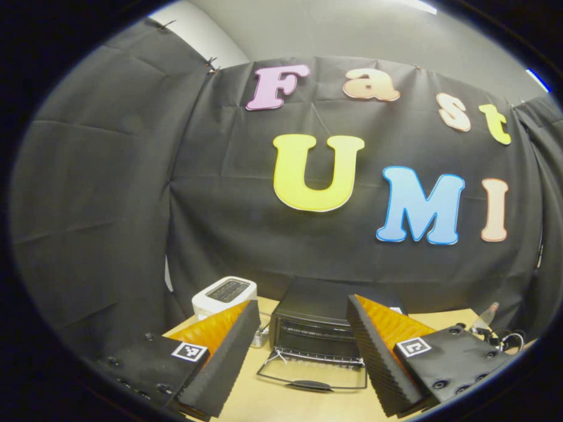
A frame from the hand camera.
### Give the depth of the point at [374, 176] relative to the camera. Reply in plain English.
The point at [374, 176] appears at a camera distance of 24.5 inches.

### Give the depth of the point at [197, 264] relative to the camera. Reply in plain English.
The point at [197, 264] appears at a camera distance of 32.4 inches.

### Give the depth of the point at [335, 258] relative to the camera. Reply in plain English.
The point at [335, 258] appears at a camera distance of 26.4 inches.

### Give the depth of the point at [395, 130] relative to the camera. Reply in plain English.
The point at [395, 130] appears at a camera distance of 23.2 inches.

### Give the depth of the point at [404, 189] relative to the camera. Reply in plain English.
The point at [404, 189] appears at a camera distance of 23.0 inches.

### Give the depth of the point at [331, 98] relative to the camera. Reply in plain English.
The point at [331, 98] appears at a camera distance of 26.4 inches.

